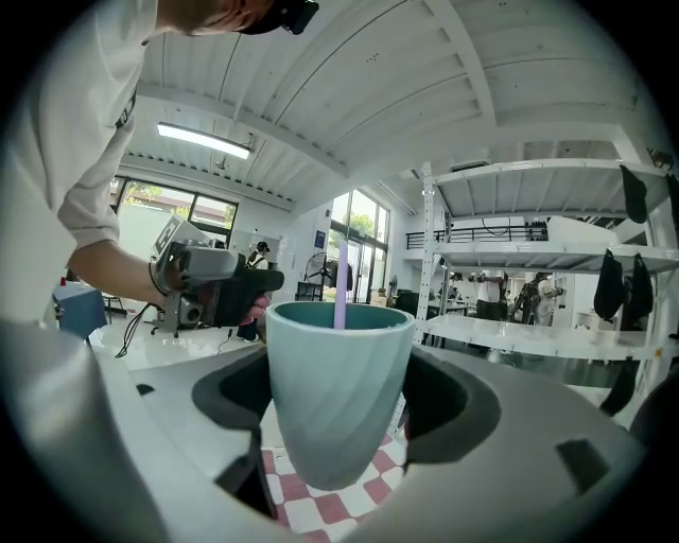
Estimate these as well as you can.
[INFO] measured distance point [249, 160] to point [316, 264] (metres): 2.41
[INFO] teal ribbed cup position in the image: [337, 383]
